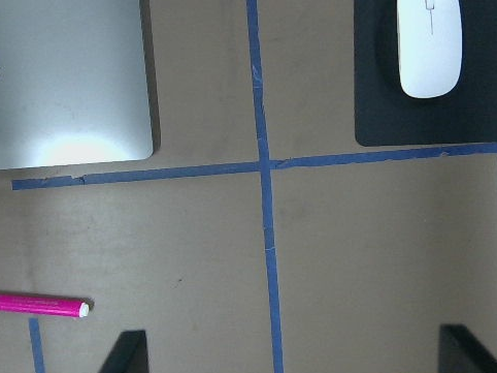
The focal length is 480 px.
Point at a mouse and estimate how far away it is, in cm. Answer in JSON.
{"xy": [429, 35], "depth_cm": 43.7}
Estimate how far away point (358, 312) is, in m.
0.491
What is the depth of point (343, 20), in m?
0.458
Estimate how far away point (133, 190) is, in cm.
47.5
